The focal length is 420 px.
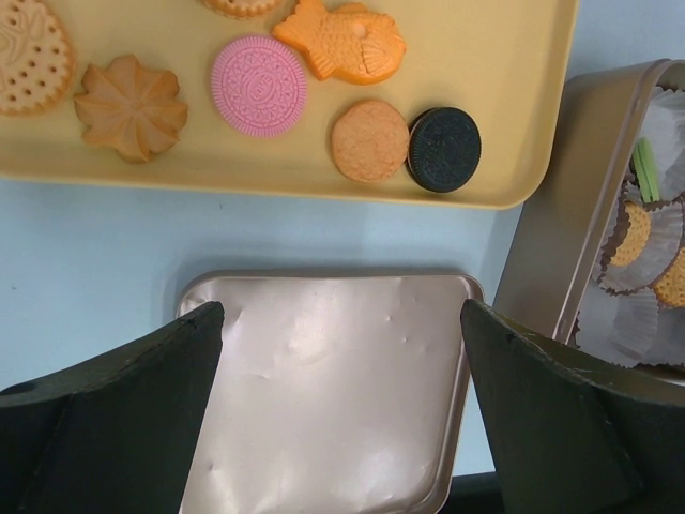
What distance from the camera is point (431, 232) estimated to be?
25.6cm

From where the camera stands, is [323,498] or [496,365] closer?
[496,365]

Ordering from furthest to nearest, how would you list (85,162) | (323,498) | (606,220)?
(323,498) → (606,220) → (85,162)

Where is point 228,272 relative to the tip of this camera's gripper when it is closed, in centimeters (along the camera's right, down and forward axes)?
(-5.8, -1.1, 6.5)

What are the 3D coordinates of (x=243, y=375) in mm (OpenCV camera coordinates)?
(-57, 63, 230)

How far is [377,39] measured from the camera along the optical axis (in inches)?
7.72

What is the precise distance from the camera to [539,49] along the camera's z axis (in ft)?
0.817

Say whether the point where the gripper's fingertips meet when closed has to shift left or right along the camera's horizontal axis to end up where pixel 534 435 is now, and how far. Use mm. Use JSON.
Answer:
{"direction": "right", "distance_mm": 44}

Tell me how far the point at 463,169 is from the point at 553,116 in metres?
0.072

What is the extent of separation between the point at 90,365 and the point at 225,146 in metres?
0.134

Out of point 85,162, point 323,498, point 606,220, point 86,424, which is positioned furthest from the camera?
point 323,498

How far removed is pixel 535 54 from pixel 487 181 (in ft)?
0.263

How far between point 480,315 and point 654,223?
0.866 feet

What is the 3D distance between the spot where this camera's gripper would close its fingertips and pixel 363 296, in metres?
0.097

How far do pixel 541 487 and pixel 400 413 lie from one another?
19.6 centimetres

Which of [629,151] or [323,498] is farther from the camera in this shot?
[323,498]

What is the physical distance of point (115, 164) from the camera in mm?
183

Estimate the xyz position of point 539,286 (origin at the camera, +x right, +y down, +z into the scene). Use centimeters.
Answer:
(11.9, 1.6, 25.7)

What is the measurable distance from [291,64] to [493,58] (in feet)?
0.402

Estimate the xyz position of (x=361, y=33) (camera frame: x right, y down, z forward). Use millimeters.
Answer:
(7, -106, 194)

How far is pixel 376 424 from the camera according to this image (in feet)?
0.898

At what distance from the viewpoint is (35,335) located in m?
0.190

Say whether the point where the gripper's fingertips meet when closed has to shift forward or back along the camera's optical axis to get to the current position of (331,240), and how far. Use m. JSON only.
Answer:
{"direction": "forward", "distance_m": 0.084}

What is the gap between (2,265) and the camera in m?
0.179

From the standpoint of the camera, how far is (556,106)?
0.824ft

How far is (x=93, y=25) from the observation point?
0.556 ft

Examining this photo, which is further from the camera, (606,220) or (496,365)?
(606,220)
